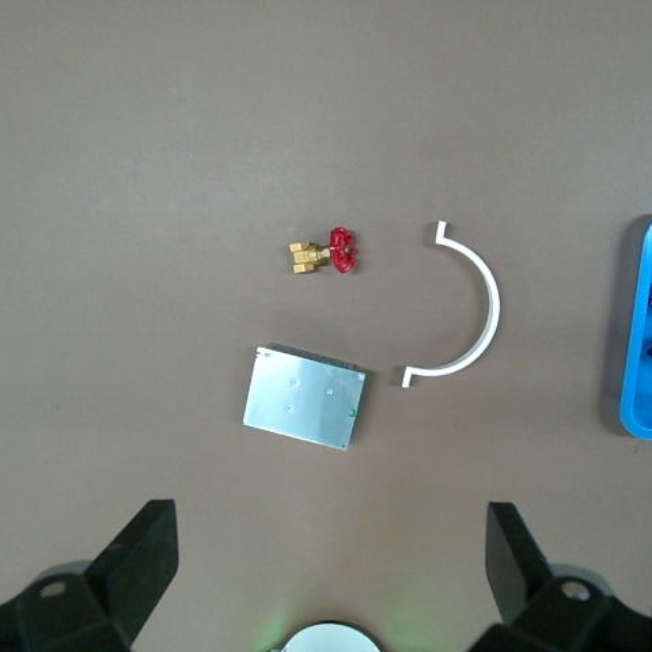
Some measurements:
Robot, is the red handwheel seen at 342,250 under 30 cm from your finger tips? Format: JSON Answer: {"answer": false}
